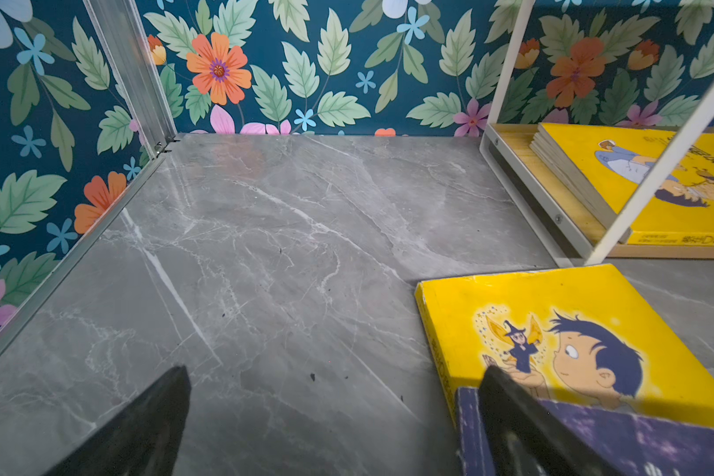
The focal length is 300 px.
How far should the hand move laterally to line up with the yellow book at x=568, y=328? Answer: Maybe 0.151 m to the right.
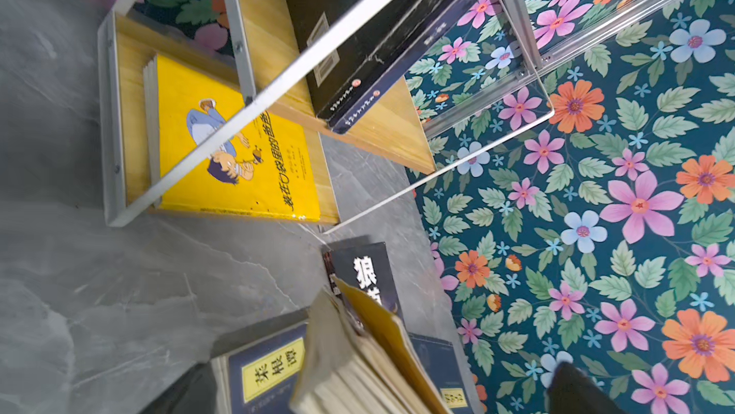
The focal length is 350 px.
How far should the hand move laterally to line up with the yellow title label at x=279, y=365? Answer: Maybe 0.109 m to the left.
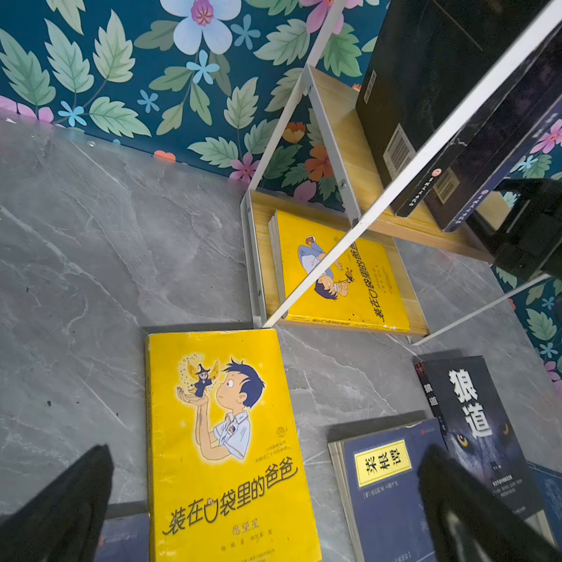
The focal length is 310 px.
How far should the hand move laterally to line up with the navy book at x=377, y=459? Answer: Maybe 0.131 m to the right.
